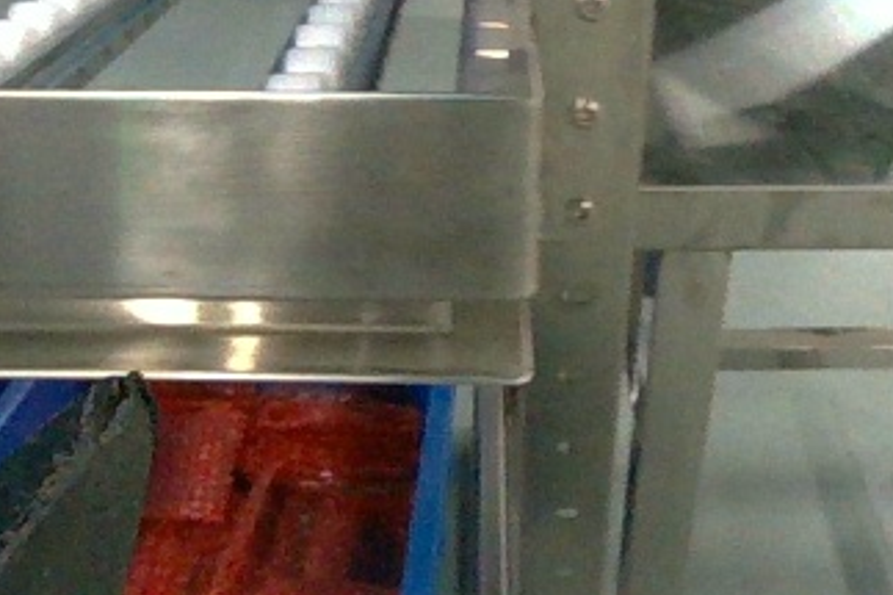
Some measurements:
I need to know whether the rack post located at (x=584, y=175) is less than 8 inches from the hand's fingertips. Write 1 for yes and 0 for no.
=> 0
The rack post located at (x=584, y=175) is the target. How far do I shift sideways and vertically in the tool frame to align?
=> right 0.9 inches / down 6.7 inches
